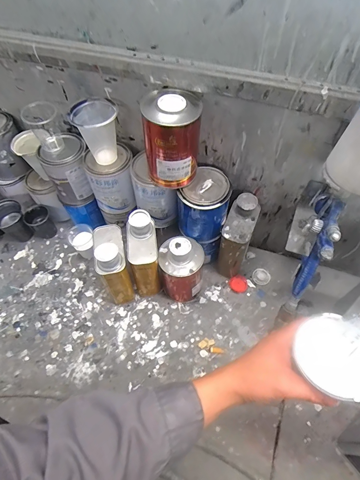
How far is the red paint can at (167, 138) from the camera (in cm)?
52.2
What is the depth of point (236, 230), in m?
0.645
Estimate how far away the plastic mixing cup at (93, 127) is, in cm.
57.9
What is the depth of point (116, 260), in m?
0.620
